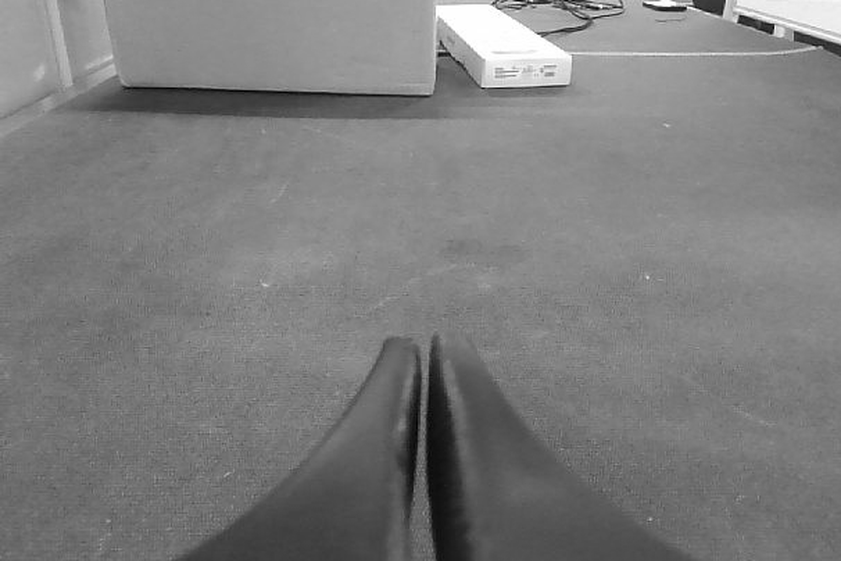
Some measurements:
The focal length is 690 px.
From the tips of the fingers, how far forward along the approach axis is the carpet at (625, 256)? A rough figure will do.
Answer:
Approx. 39 centimetres.
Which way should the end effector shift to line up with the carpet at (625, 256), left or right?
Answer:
Right.
